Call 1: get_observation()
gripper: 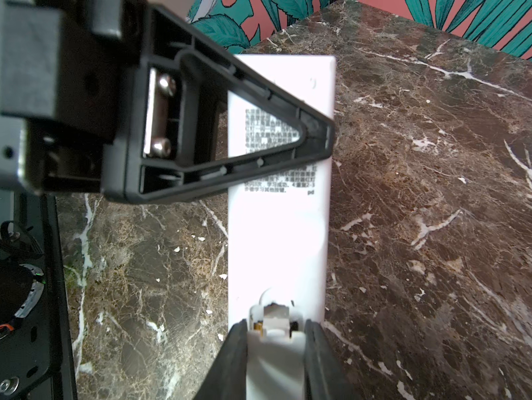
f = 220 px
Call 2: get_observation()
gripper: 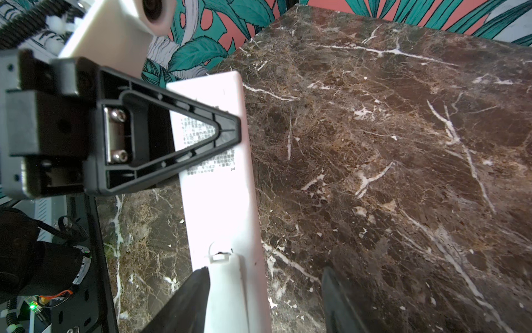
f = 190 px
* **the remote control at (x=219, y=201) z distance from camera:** 11.2 cm
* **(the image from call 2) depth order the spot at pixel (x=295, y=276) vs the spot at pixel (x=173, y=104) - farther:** the spot at pixel (x=295, y=276)
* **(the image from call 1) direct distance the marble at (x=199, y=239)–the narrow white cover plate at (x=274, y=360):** 20.8 cm
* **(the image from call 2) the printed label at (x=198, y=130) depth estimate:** 11.1 cm
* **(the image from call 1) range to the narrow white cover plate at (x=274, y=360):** 8.6 cm
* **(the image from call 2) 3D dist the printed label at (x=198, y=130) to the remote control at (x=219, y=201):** 4.2 cm
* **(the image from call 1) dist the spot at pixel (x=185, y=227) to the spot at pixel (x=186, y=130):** 21.8 cm
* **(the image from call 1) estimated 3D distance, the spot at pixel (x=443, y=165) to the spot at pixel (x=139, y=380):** 39.7 cm
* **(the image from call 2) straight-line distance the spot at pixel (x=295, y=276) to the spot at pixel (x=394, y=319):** 10.2 cm
